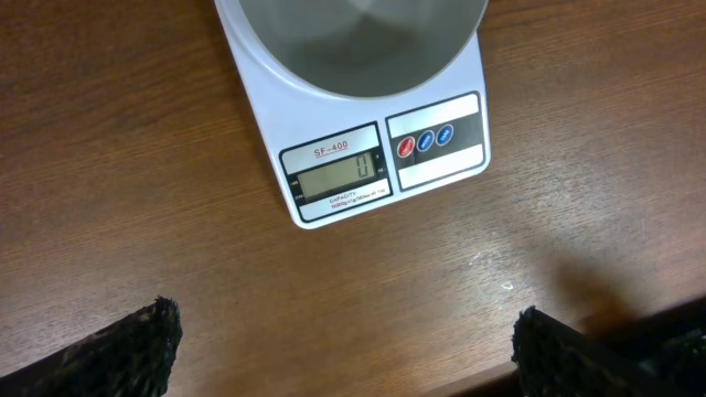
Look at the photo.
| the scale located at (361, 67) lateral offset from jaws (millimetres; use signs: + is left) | -5 |
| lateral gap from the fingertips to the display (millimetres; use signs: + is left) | 4 |
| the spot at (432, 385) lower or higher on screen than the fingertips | lower |
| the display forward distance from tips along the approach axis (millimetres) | 158 |
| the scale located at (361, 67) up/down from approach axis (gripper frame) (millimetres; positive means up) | 50 |
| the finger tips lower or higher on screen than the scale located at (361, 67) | lower |
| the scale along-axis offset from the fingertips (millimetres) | 143 |
